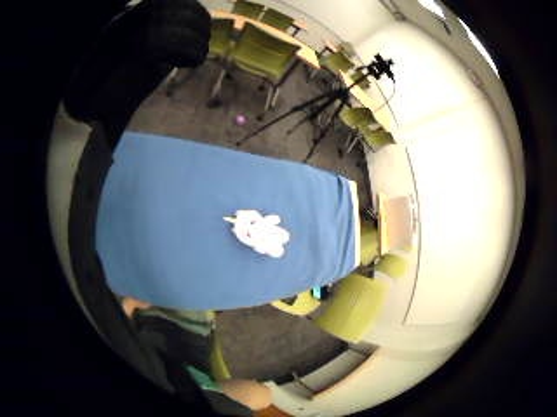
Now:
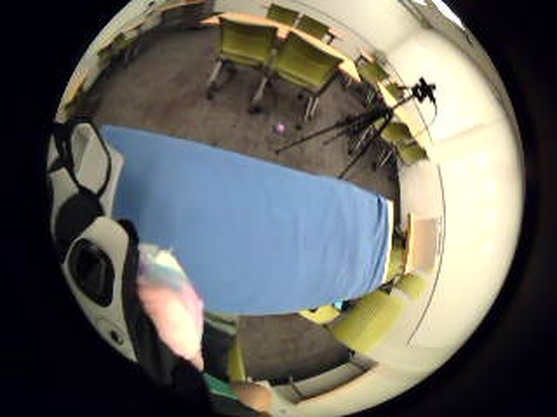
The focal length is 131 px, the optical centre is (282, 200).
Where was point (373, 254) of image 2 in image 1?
[338, 236]
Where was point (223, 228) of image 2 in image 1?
[165, 217]
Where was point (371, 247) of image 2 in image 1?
[335, 229]
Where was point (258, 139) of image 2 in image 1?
[218, 132]
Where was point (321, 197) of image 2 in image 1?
[269, 178]
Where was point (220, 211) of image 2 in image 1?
[161, 199]
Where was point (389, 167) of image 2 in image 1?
[356, 154]
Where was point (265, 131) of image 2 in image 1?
[225, 123]
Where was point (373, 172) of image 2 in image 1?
[340, 160]
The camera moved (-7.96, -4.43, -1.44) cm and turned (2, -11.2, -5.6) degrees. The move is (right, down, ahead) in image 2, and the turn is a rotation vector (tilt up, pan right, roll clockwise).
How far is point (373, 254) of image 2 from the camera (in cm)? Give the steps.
Same point in image 1: (338, 236)
Lens distortion: too large to triangulate
Depth ≈ 49.3 cm
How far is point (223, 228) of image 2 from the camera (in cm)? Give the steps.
Same point in image 1: (165, 217)
Lens distortion: too large to triangulate
Depth ≈ 30.1 cm
